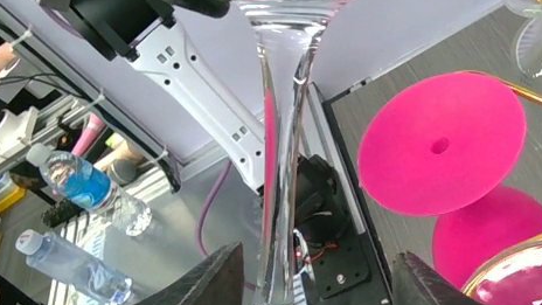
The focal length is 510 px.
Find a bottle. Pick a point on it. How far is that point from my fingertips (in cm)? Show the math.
Where the fingertips would meet: at (313, 257), depth ≈ 14.9 cm
Bottle: at (54, 256), depth ≈ 70.8 cm
Ahead = object depth − fingertip depth = 70.8 − 14.9 = 55.9 cm
Right of the fingertips ≈ -37.7 cm
Down from the fingertips ≈ 6.2 cm
Straight-line distance = √(ahead² + right² + down²) = √(55.9² + (-37.7)² + 6.2²) = 67.7 cm
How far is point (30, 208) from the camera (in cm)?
295.4
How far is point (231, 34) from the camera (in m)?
0.787
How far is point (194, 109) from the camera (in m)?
0.509
